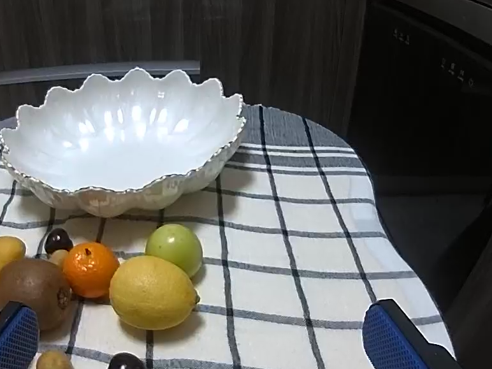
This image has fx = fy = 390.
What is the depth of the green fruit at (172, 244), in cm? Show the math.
Actual size ≈ 4.6 cm
Edge pixels: (152, 233), (202, 261)
Apparent size = √((202 − 152)² + (261 − 233)²) = 57 px
Distance from the camera = focal length × actual size / apparent size = 390 × 4.6 / 57 = 31.5 cm
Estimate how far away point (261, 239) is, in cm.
36.7
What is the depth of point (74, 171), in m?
0.455
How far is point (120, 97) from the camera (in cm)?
53.9
